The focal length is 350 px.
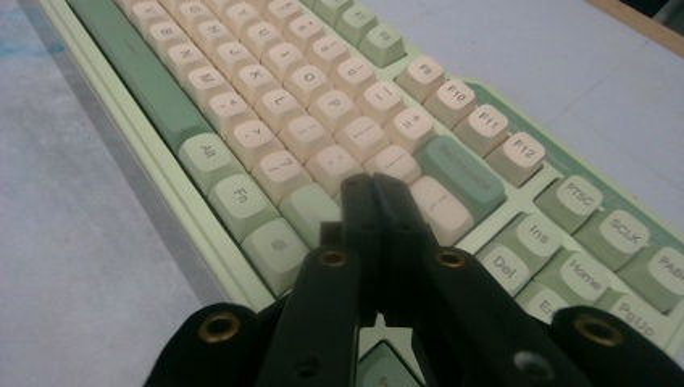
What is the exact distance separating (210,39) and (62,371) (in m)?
0.143

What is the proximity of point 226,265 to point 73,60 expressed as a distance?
0.156 meters

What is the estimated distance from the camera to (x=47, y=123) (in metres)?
0.162

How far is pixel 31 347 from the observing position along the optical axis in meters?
0.115

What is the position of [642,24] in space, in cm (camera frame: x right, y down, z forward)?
(27.7, -15.5, 32.1)

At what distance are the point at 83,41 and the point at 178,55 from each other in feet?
0.169

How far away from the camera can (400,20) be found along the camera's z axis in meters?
0.253

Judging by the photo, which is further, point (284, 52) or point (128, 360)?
point (284, 52)

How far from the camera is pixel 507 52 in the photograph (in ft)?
0.822

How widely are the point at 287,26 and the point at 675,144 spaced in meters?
0.250

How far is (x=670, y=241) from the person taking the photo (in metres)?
0.137

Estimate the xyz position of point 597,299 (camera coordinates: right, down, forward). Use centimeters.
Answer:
(8.6, 3.6, 11.7)

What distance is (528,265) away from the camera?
12.3 centimetres

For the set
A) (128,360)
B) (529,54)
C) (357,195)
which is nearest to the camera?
(357,195)

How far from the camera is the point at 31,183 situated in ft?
0.477

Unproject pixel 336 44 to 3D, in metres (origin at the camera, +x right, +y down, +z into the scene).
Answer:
(-0.002, -0.071, 0.168)

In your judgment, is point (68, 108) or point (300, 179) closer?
point (300, 179)

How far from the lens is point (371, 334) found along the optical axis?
96mm

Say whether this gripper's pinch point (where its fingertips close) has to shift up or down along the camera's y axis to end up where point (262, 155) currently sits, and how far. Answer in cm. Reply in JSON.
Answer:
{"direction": "up", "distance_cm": 2.1}

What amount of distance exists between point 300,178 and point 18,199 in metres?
0.116

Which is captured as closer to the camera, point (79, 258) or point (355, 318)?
point (355, 318)

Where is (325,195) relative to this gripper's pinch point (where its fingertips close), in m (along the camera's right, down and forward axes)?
(-0.015, -0.006, 0.015)

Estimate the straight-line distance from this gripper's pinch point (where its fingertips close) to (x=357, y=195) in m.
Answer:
0.020

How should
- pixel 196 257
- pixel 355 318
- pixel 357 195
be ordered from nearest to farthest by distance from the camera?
pixel 355 318, pixel 357 195, pixel 196 257

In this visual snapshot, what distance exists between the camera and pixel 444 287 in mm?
64

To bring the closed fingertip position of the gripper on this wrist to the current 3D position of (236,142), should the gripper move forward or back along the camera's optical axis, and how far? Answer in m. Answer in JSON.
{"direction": "forward", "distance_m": 0.024}
